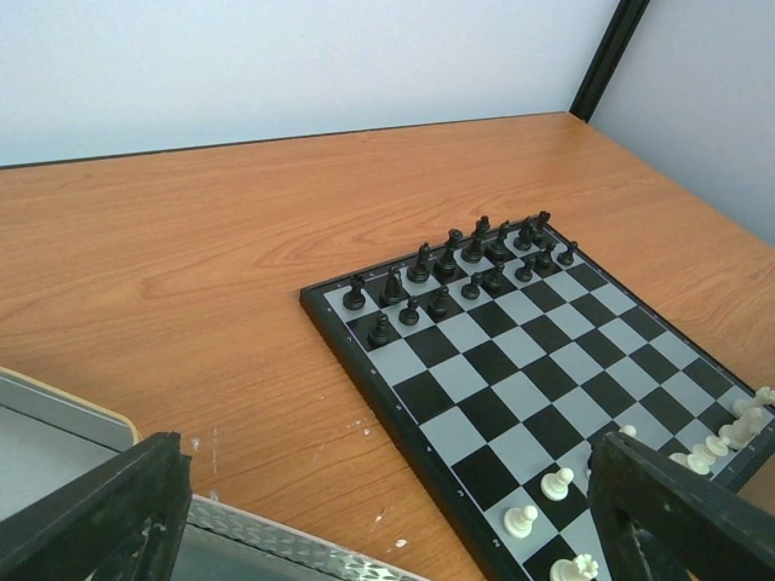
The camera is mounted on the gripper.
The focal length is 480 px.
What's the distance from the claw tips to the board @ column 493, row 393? My estimate: 251 mm.
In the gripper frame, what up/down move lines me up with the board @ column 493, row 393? It's 132 mm down in the gripper's frame.
